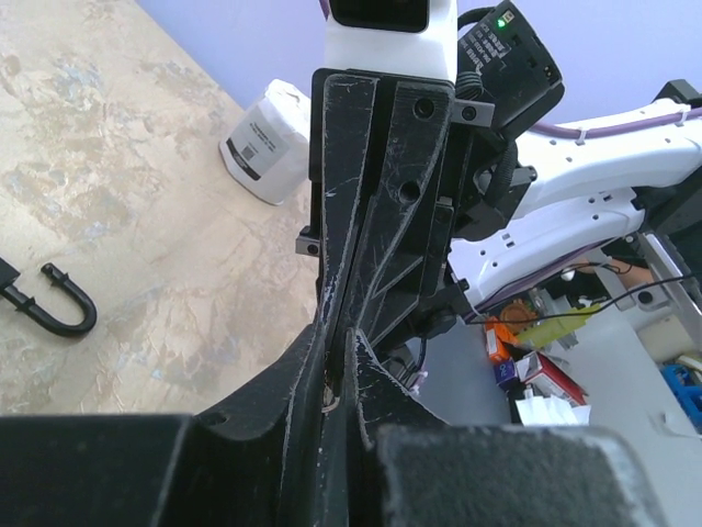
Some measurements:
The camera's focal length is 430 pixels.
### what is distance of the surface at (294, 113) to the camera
Close to 498 millimeters.

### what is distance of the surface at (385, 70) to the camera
Close to 181 millimeters.

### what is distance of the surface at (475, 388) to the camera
Close to 734 millimeters.

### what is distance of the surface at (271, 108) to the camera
Close to 483 millimeters.

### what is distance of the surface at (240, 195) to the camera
Close to 523 millimeters.

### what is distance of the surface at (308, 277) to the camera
Close to 543 millimeters.

